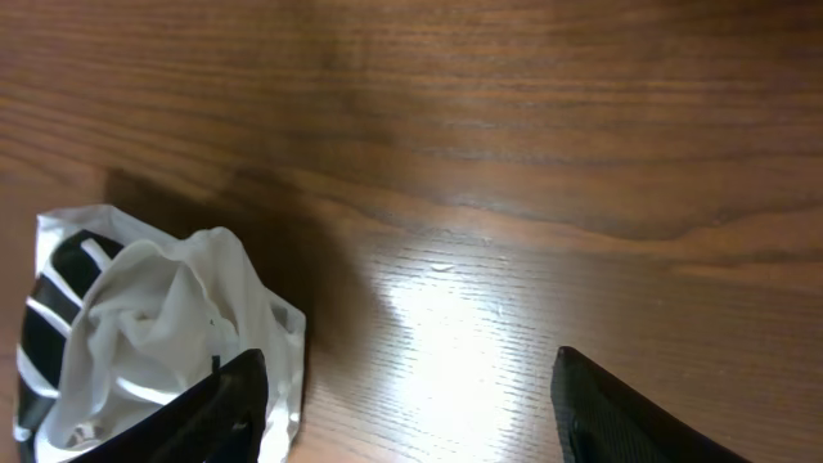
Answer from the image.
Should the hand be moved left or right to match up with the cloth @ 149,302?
left
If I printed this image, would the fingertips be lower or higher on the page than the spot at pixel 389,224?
lower
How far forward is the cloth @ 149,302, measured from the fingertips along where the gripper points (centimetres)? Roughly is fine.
13 cm
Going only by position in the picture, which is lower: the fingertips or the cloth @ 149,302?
the fingertips
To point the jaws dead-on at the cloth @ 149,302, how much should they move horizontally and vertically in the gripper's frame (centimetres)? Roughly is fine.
left: 15 cm and down: 7 cm
